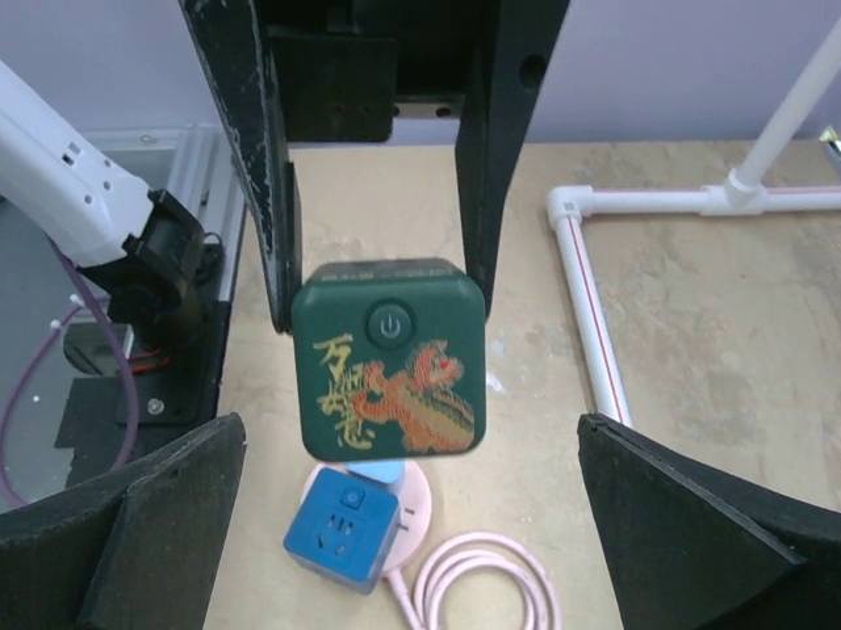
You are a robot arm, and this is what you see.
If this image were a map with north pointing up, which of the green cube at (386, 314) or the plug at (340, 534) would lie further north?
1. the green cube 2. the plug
1
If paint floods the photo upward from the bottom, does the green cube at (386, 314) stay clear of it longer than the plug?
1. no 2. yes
2
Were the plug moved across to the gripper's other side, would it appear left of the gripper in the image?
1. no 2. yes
1
